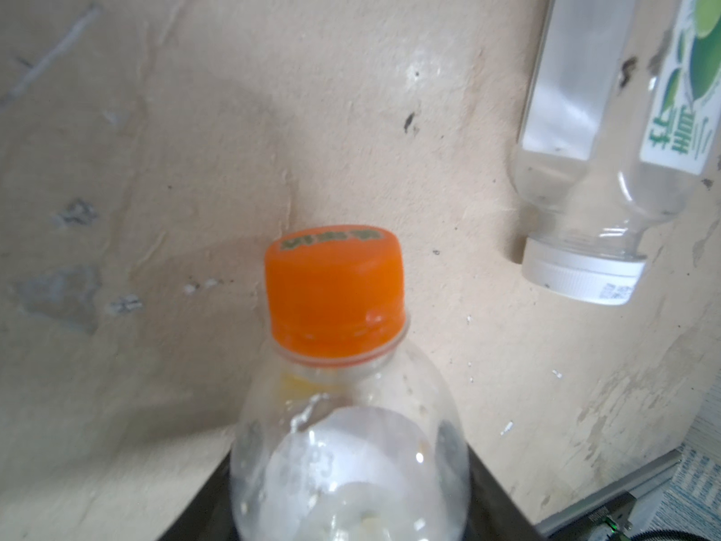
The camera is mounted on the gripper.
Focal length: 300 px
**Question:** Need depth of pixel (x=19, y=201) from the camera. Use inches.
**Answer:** Roughly 2.4 inches.

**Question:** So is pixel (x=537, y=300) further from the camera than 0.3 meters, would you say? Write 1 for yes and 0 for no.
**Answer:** 0

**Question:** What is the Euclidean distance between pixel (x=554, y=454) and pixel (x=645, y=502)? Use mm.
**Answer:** Around 392 millimeters, point to point.

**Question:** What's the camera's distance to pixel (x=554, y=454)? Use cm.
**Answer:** Around 25.0 centimeters.

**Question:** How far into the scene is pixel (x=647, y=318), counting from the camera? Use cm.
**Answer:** The camera is 26.2 centimeters from pixel (x=647, y=318).

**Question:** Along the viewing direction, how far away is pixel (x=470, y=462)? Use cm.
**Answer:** Roughly 7.5 centimeters.

